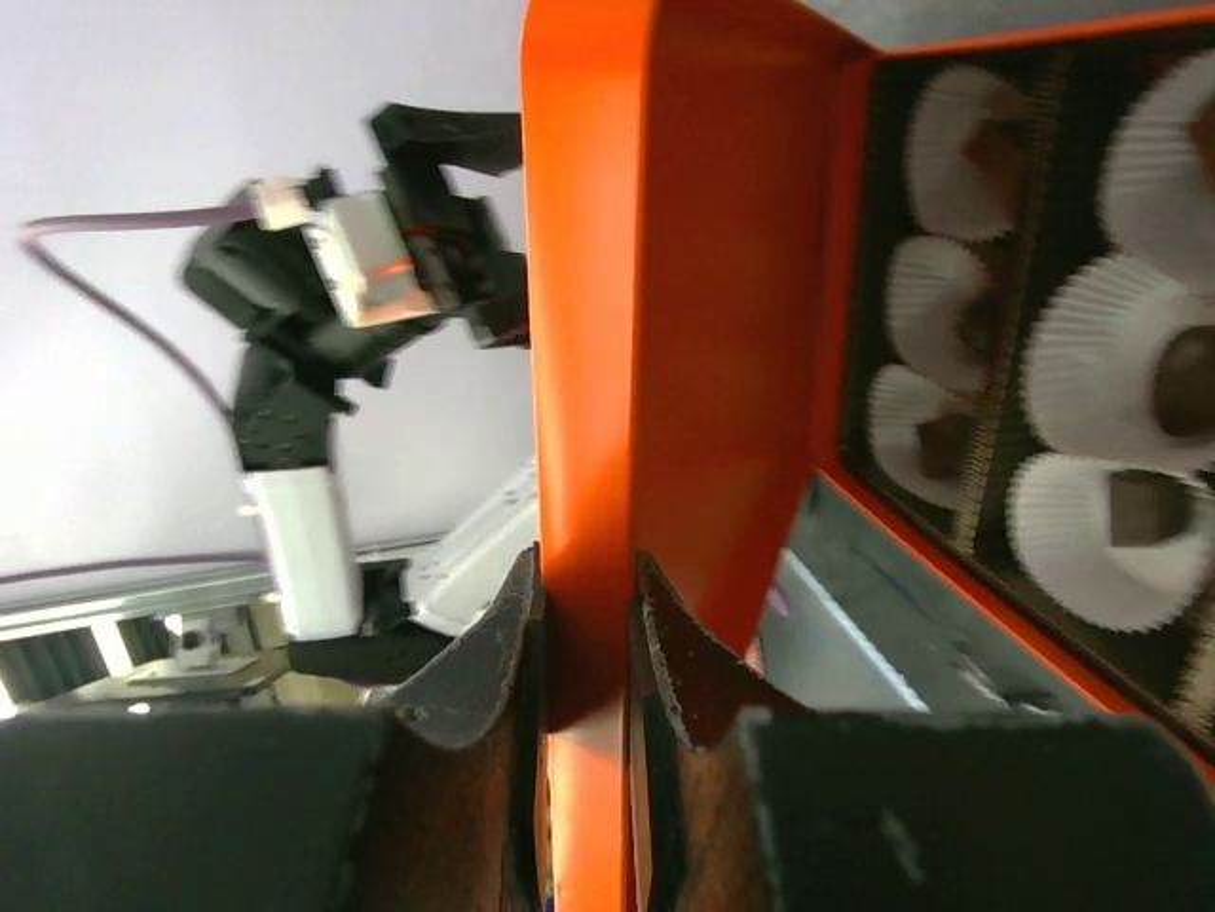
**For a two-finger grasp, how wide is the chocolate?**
2.6 centimetres.

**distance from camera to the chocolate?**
24.6 centimetres.

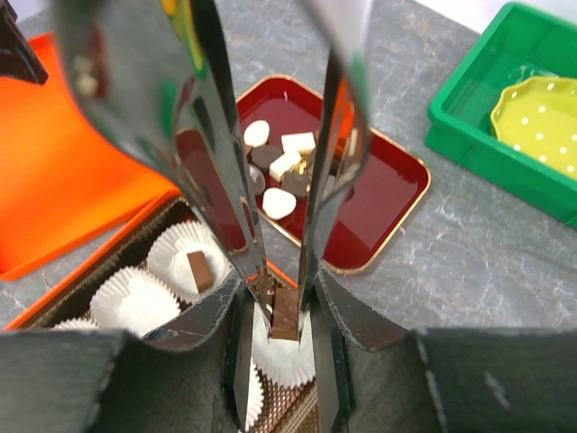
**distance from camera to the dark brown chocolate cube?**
12.9 centimetres.

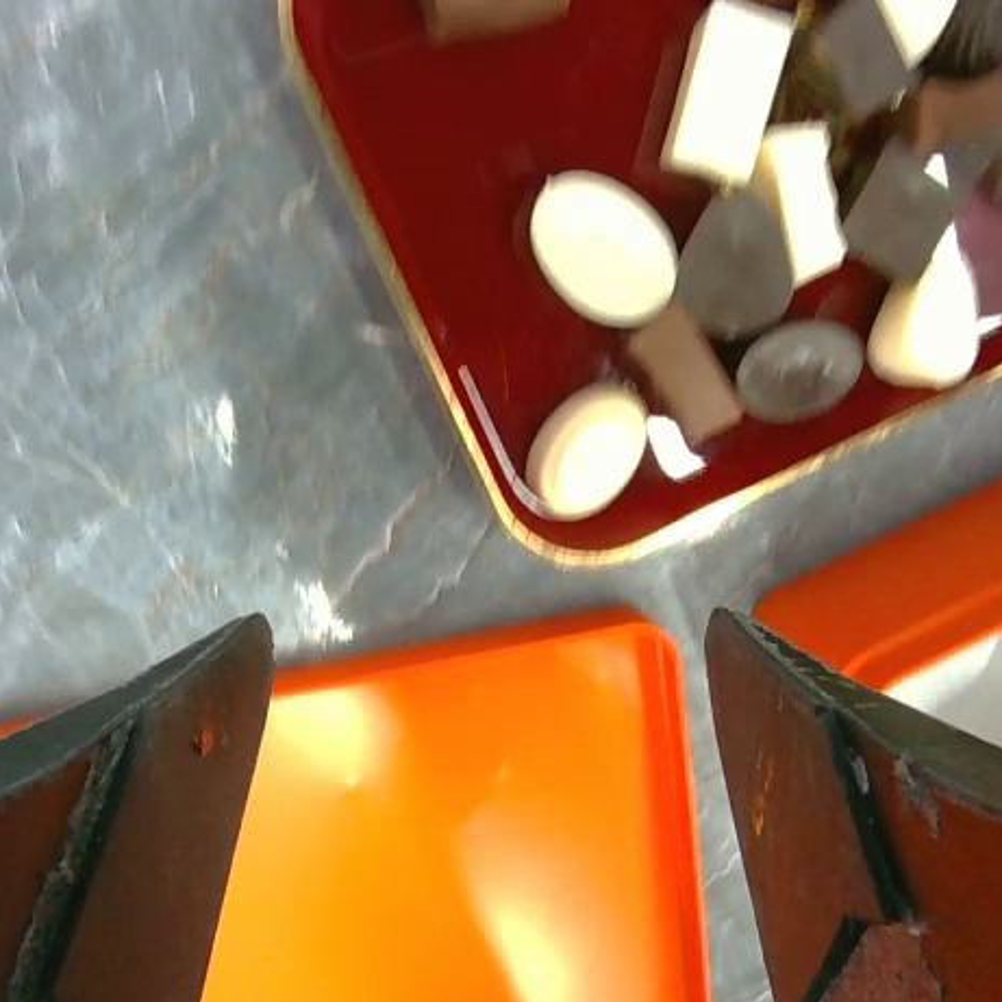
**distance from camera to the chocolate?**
20.7 centimetres.

